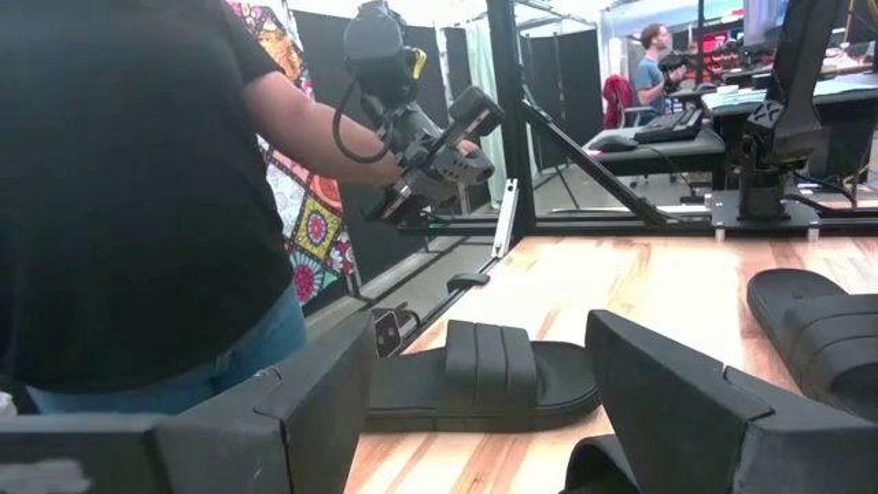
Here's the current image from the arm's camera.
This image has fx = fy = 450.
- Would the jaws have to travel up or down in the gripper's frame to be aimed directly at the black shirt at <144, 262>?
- It's down.
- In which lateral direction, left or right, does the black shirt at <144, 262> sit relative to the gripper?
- From what I can see, left.
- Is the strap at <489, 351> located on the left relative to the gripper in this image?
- no
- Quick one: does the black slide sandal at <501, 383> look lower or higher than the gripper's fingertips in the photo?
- In the photo, the black slide sandal at <501, 383> appears lower than the gripper's fingertips.
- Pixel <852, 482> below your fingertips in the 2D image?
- Yes.
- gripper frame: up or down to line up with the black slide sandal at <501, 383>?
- The gripper should go down.
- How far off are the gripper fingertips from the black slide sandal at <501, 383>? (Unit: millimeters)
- Distance is 267 mm.
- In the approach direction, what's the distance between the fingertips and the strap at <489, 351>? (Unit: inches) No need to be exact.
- 9 in forward.
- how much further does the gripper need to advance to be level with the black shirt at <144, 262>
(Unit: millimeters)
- 310 mm forward.
